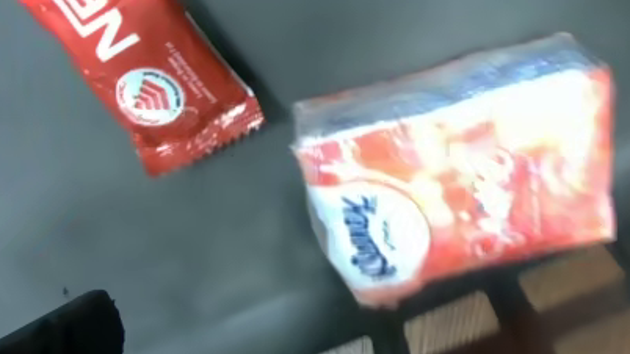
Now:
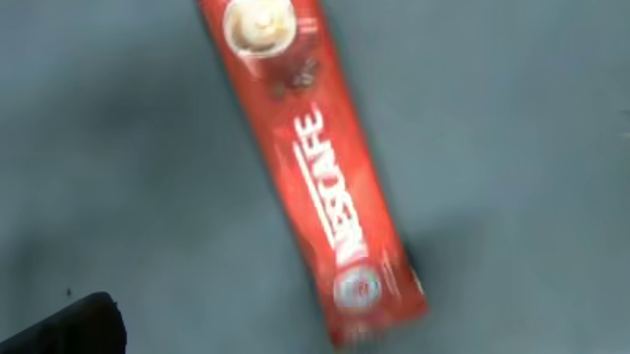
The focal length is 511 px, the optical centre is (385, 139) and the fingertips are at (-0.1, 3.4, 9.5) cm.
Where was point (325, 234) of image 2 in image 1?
[69, 21]
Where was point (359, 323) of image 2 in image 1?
[166, 142]
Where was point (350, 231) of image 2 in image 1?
[107, 12]
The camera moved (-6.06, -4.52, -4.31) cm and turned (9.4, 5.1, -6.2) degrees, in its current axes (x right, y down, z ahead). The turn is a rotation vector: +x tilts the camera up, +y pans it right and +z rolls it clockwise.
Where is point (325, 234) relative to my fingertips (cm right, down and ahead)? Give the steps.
In image 1: (69, 21)
Lens distortion: small
Corrected for the turn = (69, 21) rotated by (-9.4, -5.1, 6.2) degrees = (24, 66)
Parallax in x = 24 - 325 = -301 px
Pixels from centre = 24 - 385 = -361 px
Depth = (focal length · move right - pixels from centre · move ahead) / parallax = (511 · (-6.06) - (-361) · (-4.31)) / (-301) = (-3096.66 - 1555.91) / (-301) = -4652.57 / (-301) = 15.5 cm
Right of the camera = (x - centre x) · depth / focal length = (325 - 385) · 15.5 / 511 = -1.8 cm
Down from the camera = (y - centre y) · depth / focal length = (234 - 139) · 15.5 / 511 = 2.9 cm
From the fingertips = (right, down, depth) - fingertips = (-1.8, 2.9, 15.5) - (-0.1, 3.4, 9.5) = (-1.7, -0.5, 6.0) cm
Would closing now pinch that exact spot? no
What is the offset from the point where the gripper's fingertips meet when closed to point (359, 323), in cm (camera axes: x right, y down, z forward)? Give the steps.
In image 1: (166, 142)
Lens distortion: small
Corrected for the turn = (166, 142) rotated by (-9.4, -5.1, 6.2) degrees = (103, 201)
Parallax in x = 103 - 359 = -256 px
Pixels from centre = 103 - 385 = -282 px
Depth = (focal length · move right - pixels from centre · move ahead) / parallax = (511 · (-6.06) - (-282) · (-4.31)) / (-256) = (-3096.66 - 1215.42) / (-256) = -4312.08 / (-256) = 16.8 cm
Right of the camera = (x - centre x) · depth / focal length = (359 - 385) · 16.8 / 511 = -0.9 cm
Down from the camera = (y - centre y) · depth / focal length = (323 - 139) · 16.8 / 511 = 6.0 cm
From the fingertips = (right, down, depth) - fingertips = (-0.9, 6.0, 16.8) - (-0.1, 3.4, 9.5) = (-0.8, 2.6, 7.3) cm
Would closing now pinch that exact spot? no
